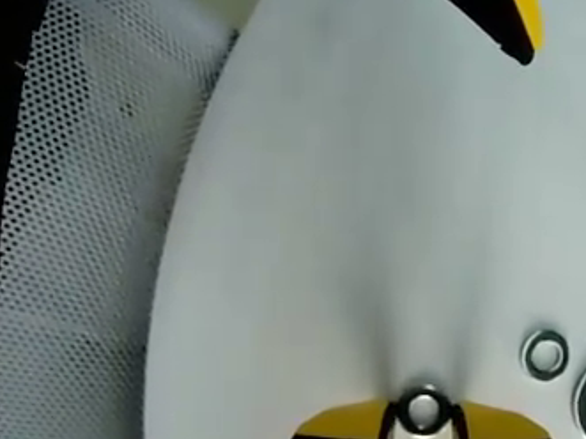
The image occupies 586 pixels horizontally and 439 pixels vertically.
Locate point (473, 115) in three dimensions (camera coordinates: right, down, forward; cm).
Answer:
(7.4, -4.5, 14.2)

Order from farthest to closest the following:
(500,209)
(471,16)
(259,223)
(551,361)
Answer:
(259,223) → (500,209) → (551,361) → (471,16)

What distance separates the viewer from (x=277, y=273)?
0.14 metres

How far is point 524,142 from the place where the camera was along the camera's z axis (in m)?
0.13

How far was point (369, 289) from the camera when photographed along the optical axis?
5.14 inches

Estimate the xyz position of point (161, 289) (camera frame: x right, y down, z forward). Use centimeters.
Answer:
(-5.9, 2.9, 15.7)

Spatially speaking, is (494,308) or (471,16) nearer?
(471,16)

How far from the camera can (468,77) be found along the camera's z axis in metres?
0.15

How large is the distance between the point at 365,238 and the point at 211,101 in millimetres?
108

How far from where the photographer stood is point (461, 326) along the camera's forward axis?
116 mm

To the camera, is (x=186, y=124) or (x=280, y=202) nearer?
(x=280, y=202)

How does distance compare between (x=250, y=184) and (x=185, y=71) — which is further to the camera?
(x=185, y=71)

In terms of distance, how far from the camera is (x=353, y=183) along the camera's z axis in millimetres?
146

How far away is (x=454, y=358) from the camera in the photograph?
0.11 meters

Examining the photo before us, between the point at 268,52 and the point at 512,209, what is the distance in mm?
143

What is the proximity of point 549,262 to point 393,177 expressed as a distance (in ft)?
0.23

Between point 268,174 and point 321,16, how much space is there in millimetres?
98

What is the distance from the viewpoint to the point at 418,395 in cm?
11.3

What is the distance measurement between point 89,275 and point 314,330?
0.346 feet

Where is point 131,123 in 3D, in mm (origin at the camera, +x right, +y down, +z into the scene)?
(-80, -45, 166)

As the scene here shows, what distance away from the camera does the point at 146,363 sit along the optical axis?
15.0 centimetres

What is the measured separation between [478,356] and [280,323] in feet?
0.24

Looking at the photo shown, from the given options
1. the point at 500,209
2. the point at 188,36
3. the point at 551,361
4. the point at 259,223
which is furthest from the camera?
the point at 188,36
